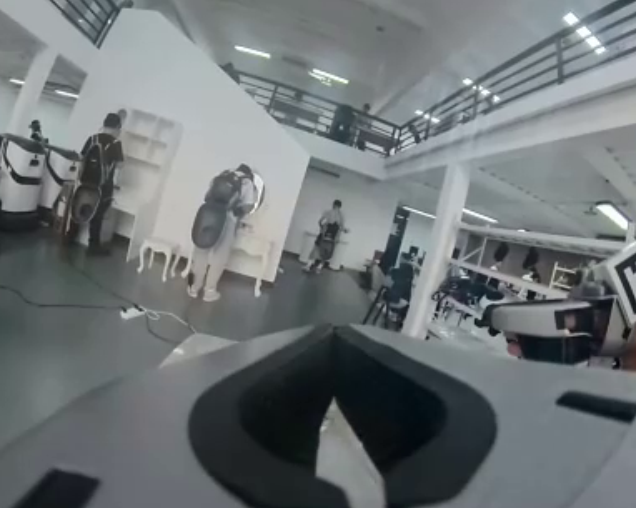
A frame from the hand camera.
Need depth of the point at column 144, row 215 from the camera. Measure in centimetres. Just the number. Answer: 288.1
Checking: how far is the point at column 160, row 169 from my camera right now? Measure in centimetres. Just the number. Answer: 294.3
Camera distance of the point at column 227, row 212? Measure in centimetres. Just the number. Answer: 246.3
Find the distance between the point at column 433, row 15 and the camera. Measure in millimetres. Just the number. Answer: 3410
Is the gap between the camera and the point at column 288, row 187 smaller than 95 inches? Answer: Nope.
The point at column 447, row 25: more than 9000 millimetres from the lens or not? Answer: Nope.
